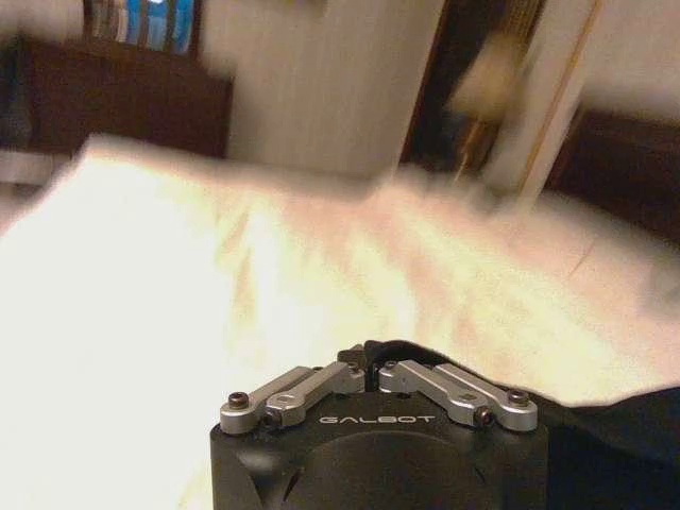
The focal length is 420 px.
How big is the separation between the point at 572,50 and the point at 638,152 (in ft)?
2.636

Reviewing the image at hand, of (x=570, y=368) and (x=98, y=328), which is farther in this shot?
(x=570, y=368)

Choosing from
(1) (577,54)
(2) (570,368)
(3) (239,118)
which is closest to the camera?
(2) (570,368)

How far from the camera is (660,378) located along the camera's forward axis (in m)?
0.750

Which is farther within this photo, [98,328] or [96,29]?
[96,29]

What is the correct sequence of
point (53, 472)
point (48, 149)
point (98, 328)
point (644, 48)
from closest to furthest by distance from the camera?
1. point (53, 472)
2. point (98, 328)
3. point (644, 48)
4. point (48, 149)

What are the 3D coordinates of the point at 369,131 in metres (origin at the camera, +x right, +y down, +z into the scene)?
(0.250, -1.116, 3.627)

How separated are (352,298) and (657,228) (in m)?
1.325

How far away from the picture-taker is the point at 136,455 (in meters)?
0.450

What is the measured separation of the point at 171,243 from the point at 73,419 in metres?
0.514

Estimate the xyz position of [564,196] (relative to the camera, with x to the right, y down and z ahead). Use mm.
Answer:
(1031, -293, 1910)

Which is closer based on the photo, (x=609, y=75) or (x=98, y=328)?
(x=98, y=328)

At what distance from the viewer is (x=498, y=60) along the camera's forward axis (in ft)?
7.919

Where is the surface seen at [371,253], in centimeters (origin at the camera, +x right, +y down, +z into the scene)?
(8.3, -1.7, 112.7)

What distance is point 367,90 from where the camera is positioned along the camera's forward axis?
3.448 m

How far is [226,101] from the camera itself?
9.009 ft

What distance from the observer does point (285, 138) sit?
3.421 meters

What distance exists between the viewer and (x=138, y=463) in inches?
17.36

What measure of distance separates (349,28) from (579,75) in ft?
5.920

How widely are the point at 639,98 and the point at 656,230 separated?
23.53 inches

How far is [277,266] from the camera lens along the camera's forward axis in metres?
0.943

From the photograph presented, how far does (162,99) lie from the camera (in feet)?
8.484

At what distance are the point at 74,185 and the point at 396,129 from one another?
3001 millimetres
